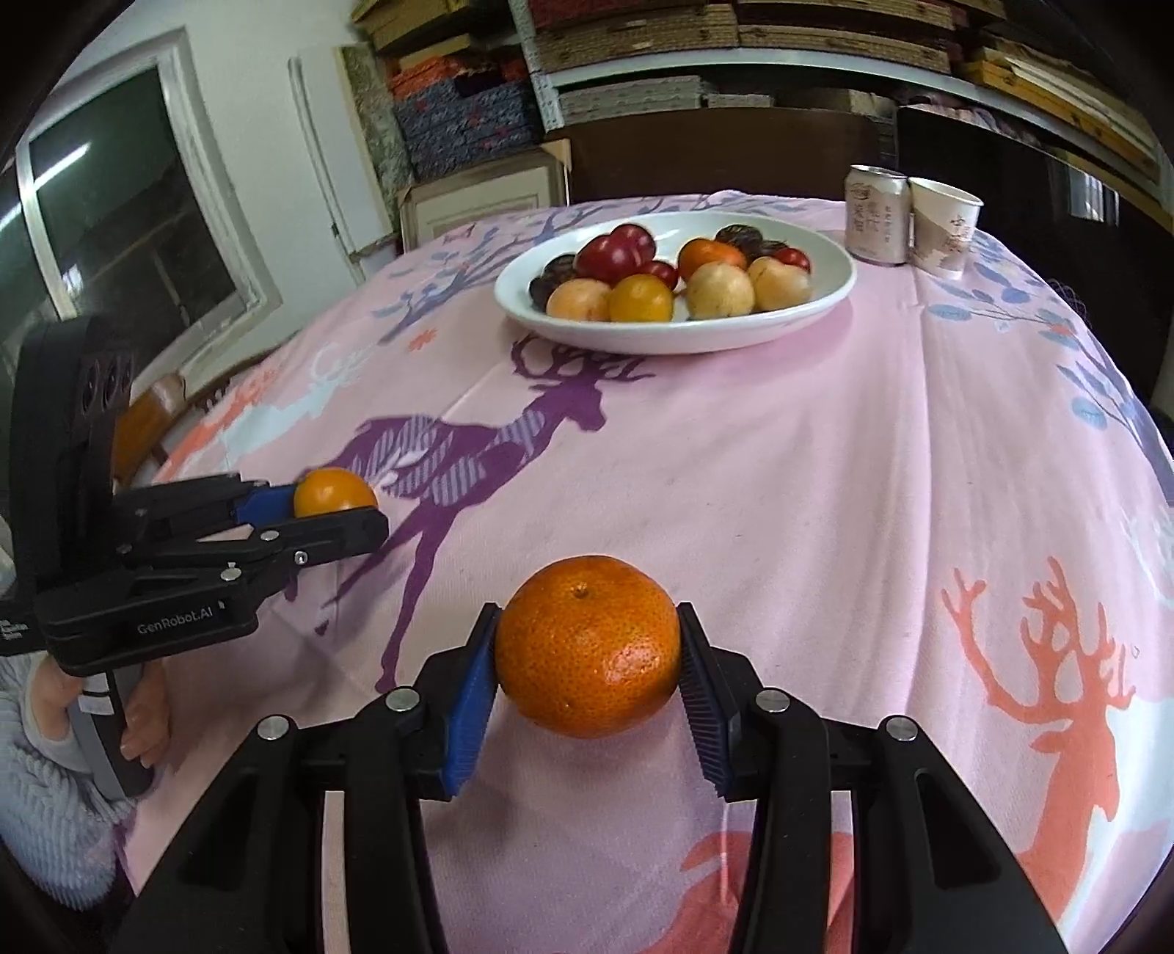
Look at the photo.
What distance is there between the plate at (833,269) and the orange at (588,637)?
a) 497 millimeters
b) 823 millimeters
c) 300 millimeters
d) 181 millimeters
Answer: c
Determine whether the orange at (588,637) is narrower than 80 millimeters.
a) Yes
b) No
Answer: a
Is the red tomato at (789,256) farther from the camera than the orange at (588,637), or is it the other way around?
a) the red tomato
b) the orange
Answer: a
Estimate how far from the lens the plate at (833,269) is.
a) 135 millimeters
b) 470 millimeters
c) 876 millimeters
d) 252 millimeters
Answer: d
